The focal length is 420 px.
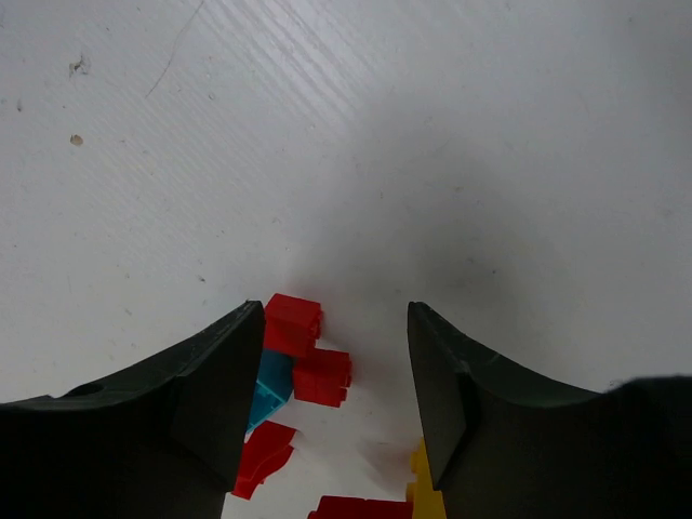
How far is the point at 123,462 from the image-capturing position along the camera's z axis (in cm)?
6.2

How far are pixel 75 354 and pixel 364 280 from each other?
167 mm

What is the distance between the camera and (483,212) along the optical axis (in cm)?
13.5

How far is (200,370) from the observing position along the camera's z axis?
3.62 inches

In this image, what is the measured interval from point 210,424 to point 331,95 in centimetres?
9.8

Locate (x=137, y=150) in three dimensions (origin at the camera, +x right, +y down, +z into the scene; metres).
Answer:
(-0.078, -0.042, 0.155)

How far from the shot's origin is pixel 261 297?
0.172 m

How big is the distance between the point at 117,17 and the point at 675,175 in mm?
175

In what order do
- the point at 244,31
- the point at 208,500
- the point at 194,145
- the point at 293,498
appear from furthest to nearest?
1. the point at 293,498
2. the point at 194,145
3. the point at 244,31
4. the point at 208,500

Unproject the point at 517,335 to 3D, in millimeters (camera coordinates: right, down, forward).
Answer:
(61, 25, 153)

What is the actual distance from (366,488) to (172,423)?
16.4 centimetres

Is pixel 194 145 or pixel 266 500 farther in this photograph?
pixel 266 500

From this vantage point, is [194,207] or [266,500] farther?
[266,500]

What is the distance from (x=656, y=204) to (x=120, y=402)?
0.143 m

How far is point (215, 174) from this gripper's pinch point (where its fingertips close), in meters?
0.064

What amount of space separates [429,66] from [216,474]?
0.122m

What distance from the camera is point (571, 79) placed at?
113 mm

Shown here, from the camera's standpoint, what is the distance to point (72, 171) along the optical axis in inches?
6.52

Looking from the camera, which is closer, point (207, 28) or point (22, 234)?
point (207, 28)

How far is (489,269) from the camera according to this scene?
0.144 m

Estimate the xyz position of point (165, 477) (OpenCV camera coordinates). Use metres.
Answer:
(-0.033, 0.038, 0.076)

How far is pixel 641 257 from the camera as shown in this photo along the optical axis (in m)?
0.130

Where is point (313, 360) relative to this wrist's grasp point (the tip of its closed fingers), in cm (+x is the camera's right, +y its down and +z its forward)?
(-0.9, 2.2, 2.0)

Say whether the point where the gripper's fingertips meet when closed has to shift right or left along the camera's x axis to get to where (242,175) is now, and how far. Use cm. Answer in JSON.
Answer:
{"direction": "left", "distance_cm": 3.2}

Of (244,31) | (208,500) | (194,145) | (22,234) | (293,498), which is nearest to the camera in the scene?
(208,500)

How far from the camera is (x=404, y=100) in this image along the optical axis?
0.125 meters

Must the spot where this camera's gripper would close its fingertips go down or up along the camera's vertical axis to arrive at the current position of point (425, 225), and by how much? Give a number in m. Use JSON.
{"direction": "up", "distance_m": 0.030}
